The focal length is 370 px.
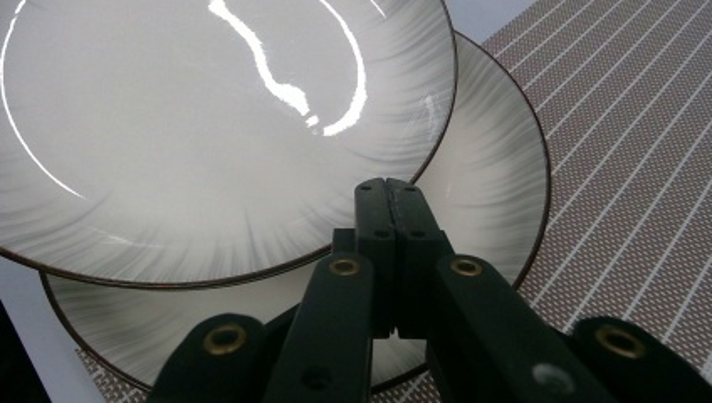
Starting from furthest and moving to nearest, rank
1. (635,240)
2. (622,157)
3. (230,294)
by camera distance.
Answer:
(622,157) → (635,240) → (230,294)

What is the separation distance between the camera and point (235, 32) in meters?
0.184

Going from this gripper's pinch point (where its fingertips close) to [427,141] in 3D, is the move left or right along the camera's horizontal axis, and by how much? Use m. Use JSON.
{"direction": "right", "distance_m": 0.021}

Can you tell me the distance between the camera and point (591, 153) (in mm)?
166

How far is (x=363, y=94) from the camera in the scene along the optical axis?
0.578 ft

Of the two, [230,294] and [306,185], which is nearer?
[230,294]

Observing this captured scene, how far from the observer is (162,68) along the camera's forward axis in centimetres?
17.5

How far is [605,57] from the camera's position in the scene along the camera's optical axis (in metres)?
0.201

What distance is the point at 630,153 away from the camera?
16.6cm

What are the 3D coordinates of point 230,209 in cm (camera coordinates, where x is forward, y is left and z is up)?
(14.7, 5.0, -0.3)

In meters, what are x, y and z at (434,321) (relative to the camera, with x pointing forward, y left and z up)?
(0.075, -0.016, -0.025)

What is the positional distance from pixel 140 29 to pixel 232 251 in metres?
0.127

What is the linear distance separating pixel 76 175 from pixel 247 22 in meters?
0.107

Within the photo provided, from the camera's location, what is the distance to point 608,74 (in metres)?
0.194

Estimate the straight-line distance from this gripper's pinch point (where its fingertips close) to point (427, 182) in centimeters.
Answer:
5.4

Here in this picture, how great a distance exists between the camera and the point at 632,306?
5.12 inches

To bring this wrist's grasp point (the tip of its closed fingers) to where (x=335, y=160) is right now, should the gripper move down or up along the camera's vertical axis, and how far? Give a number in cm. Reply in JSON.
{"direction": "up", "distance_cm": 2.5}

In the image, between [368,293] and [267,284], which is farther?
[267,284]

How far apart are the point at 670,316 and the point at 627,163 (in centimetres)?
6.8

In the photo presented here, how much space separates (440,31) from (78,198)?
16.6 centimetres

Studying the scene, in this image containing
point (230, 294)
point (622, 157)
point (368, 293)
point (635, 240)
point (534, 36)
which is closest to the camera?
point (368, 293)

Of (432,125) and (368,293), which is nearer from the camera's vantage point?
(368,293)

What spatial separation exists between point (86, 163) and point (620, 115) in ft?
0.801

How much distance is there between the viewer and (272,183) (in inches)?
6.21

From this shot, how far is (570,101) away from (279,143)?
147mm

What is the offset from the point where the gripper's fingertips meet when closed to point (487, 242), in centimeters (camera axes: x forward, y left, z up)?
(2.0, -3.9, -0.9)

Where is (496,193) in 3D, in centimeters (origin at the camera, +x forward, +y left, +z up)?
(14.6, -5.6, 0.3)
